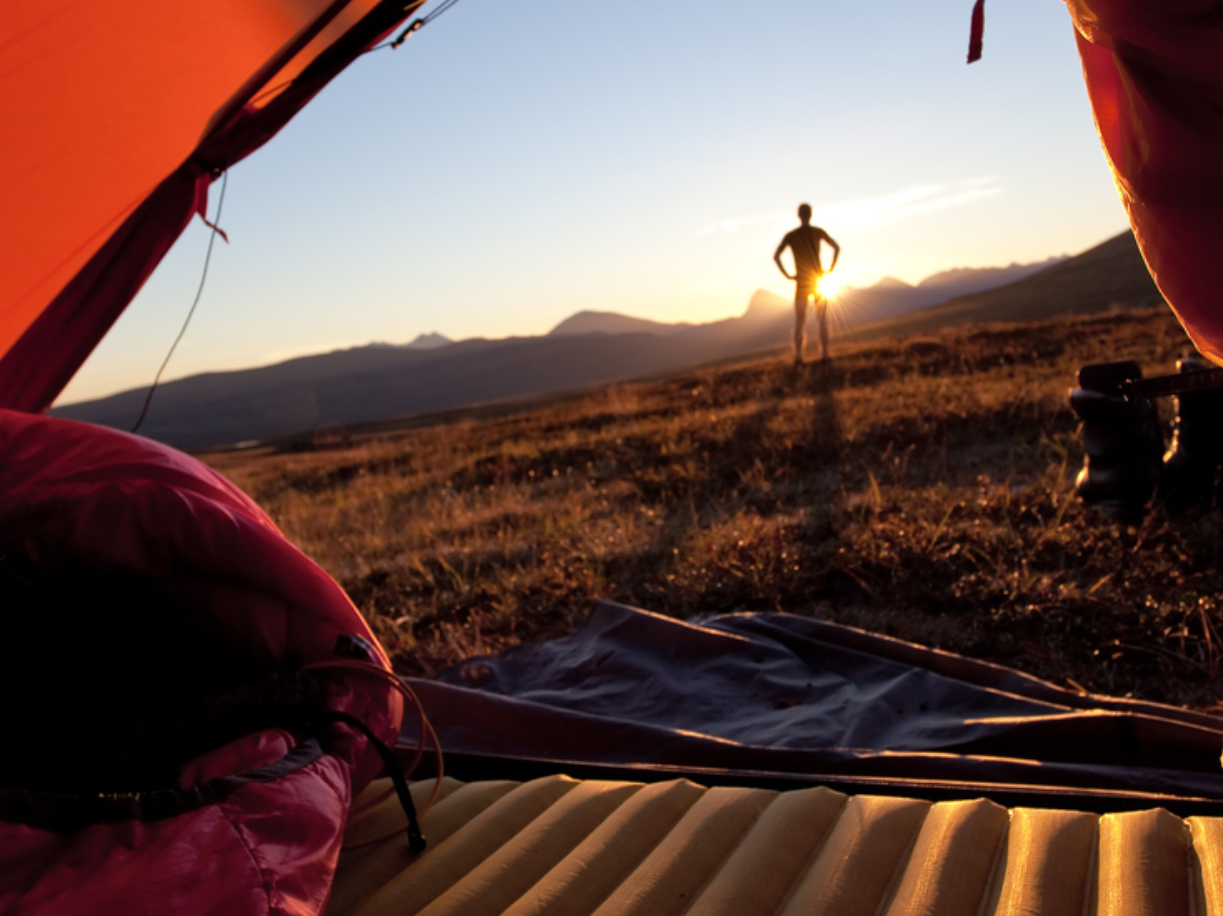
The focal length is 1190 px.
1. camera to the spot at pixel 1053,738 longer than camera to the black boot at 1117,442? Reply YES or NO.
NO
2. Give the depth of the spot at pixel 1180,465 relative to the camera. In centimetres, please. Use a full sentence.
In camera coordinates, the spot at pixel 1180,465 has a depth of 160.2 cm.
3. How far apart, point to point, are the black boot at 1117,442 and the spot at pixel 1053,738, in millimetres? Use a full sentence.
The direct distance between the black boot at 1117,442 and the spot at pixel 1053,738 works out to 625 mm.
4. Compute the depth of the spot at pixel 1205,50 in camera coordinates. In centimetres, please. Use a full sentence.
The distance from the camera to the spot at pixel 1205,50 is 83.7 cm.
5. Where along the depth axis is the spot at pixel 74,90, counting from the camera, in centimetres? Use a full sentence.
In camera coordinates, the spot at pixel 74,90 has a depth of 150.7 cm.
